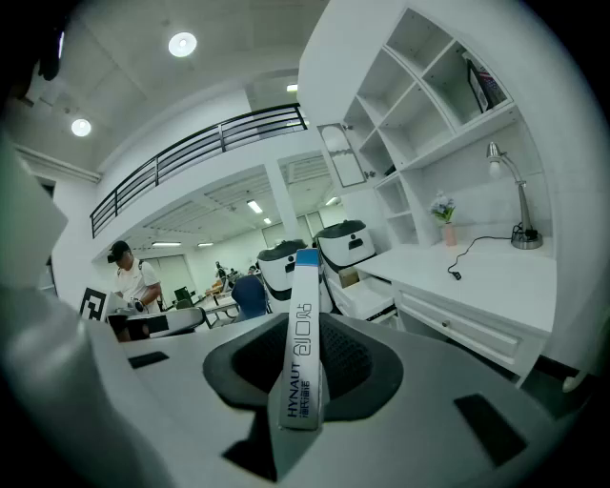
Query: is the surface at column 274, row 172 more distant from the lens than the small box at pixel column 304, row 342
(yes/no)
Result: Yes.
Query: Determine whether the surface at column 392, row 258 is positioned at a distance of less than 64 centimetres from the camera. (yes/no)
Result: No.
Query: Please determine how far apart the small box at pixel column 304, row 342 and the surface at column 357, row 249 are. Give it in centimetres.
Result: About 137.2 centimetres.
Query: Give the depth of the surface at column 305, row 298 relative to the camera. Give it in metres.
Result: About 0.104 metres.
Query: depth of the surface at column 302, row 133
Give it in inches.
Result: About 80.5 inches.
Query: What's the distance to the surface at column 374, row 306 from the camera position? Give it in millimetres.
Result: About 635 millimetres.
